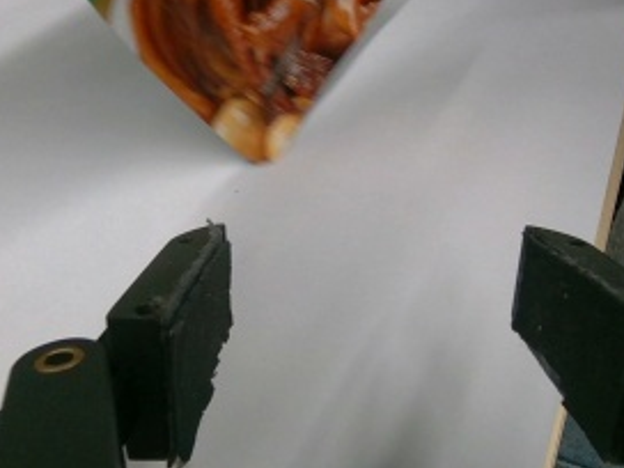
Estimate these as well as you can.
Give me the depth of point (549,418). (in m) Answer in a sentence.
Point (549,418) sits about 0.140 metres away.

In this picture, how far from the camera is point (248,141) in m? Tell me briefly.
About 0.199 metres from the camera.

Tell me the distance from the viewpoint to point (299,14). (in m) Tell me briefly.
Estimated at 0.189 metres.

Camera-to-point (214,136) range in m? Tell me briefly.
0.217 metres or so.

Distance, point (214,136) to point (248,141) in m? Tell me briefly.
Straight line: 0.025 metres.

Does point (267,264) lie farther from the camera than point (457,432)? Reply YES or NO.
YES.

